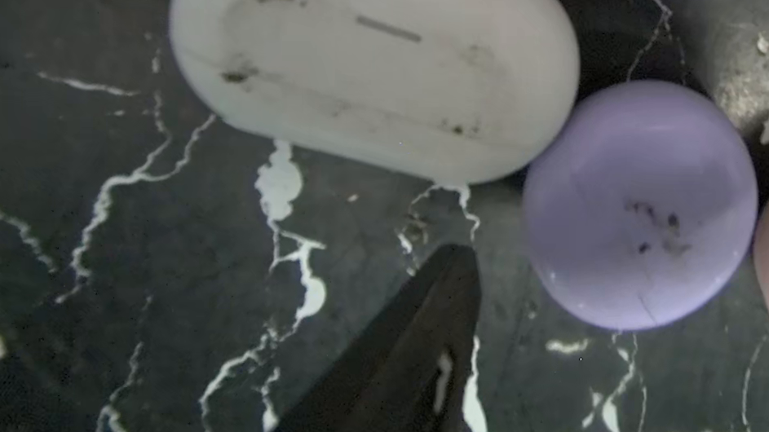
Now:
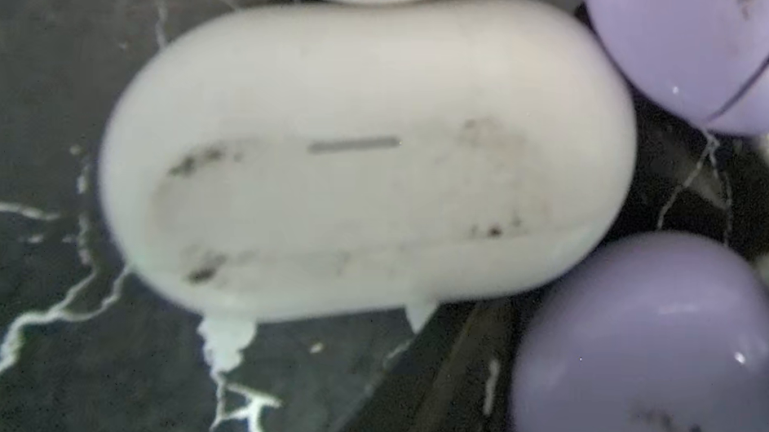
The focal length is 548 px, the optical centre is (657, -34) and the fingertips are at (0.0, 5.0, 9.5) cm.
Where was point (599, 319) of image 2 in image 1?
[590, 142]
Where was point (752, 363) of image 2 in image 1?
[715, 167]
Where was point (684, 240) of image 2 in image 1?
[652, 84]
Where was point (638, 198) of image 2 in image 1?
[608, 62]
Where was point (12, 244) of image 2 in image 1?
[101, 118]
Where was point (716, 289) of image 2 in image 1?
[683, 114]
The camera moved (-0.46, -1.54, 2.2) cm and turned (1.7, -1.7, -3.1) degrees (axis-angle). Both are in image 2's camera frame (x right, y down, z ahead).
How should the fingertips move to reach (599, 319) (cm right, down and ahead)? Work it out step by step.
Match in image 1: (590, 142)
Lens distortion: small
Corrected for the turn = (590, 142) rotated by (-1.7, 1.7, 3.1) degrees = (596, 156)
Shift in y = 156 - 319 = -163 px
Pixels from centre = 156 - (-34) = 190 px
Depth = (focal length × move down - pixels from centre × move ahead) / shift = (548 × (-1.54) - 190 × 2.2) / (-163) = (-843.92 - 418) / (-163) = -1261.92 / (-163) = 7.7 cm
Right of the camera ≈ -0.8 cm
Down from the camera ≈ 4.7 cm
From the fingertips = (right, down, depth) - fingertips = (-0.8, 4.7, 7.7) - (0.0, 5.0, 9.5) = (-0.8, -0.3, -1.8) cm
Would closing now pinch that exact spot? maybe
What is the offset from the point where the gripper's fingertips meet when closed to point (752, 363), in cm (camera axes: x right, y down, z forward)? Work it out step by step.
Match in image 1: (715, 167)
Lens distortion: small
Corrected for the turn = (715, 167) rotated by (-1.7, 1.7, 3.1) degrees = (721, 190)
Shift in y = 190 - 363 = -173 px
Pixels from centre = 190 - (-34) = 224 px
Depth = (focal length × move down - pixels from centre × move ahead) / shift = (548 × (-1.54) - 224 × 2.2) / (-173) = (-843.92 - 492.8) / (-173) = -1336.72 / (-173) = 7.7 cm
Right of the camera ≈ 1.4 cm
Down from the camera ≈ 5.3 cm
From the fingertips = (right, down, depth) - fingertips = (1.4, 5.3, 7.7) - (0.0, 5.0, 9.5) = (1.4, 0.3, -1.8) cm
Would closing now pinch that exact spot? yes
